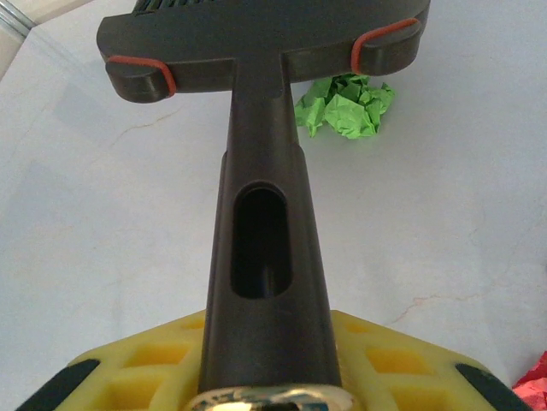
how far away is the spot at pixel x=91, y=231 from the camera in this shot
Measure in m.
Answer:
Somewhere near 0.31 meters.
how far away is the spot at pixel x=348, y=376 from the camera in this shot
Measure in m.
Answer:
Somewhere near 0.06 meters.
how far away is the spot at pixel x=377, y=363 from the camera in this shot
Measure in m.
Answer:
Somewhere near 0.07 meters.
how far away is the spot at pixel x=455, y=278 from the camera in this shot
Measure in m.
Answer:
Somewhere near 0.17 meters.
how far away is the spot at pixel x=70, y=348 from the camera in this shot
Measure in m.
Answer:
Somewhere near 0.26 meters.
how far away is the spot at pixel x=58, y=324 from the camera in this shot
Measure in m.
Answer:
Somewhere near 0.28 meters.
